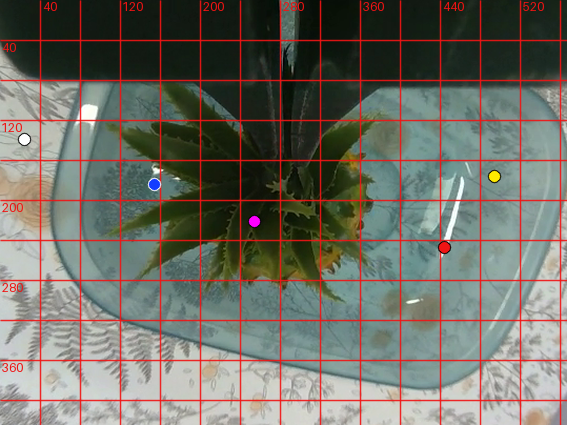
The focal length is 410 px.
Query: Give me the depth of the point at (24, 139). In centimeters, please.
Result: Approx. 29.0 cm
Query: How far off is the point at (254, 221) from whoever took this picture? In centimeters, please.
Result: Approx. 14.9 cm
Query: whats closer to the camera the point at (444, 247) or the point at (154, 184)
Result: The point at (154, 184)
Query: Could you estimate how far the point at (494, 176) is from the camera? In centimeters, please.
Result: Approx. 41.3 cm
